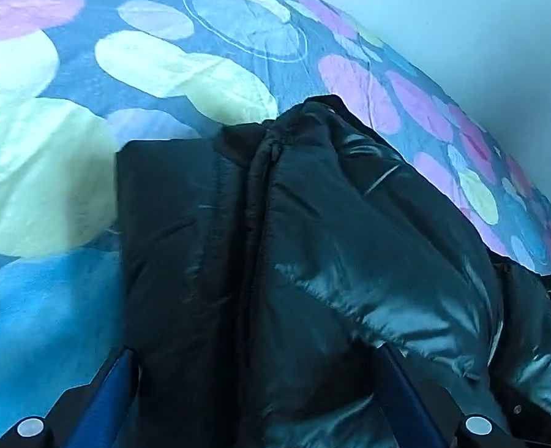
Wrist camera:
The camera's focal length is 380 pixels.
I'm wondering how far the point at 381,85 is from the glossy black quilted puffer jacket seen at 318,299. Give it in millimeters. roughly 467 mm
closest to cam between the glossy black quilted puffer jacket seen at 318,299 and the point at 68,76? the glossy black quilted puffer jacket seen at 318,299
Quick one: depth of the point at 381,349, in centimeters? roughly 10.8 cm
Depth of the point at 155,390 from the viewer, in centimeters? roughly 10.8 cm
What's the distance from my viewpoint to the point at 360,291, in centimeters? roughly 12.4 cm
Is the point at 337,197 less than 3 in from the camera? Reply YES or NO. NO
